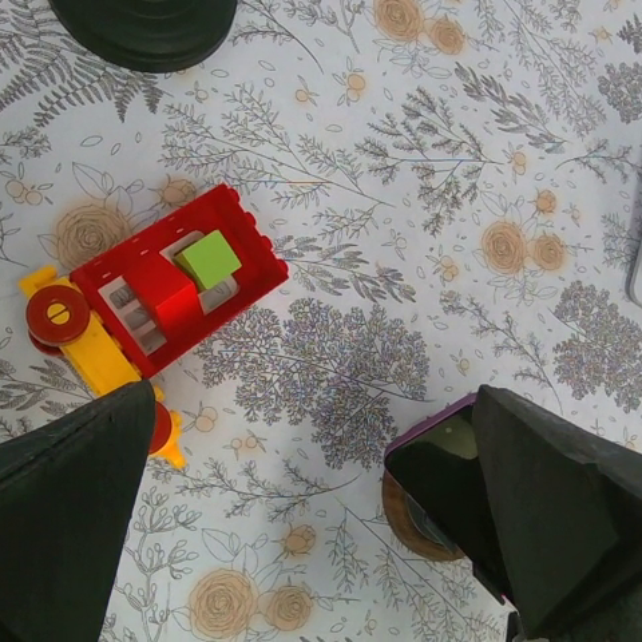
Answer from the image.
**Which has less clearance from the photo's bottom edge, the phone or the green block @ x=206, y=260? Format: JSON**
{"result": "the phone"}

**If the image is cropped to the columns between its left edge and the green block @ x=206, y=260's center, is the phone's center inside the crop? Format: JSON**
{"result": "no"}

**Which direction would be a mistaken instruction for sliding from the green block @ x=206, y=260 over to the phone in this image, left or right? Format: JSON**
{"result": "left"}

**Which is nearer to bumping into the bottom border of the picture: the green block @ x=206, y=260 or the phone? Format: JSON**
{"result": "the phone"}

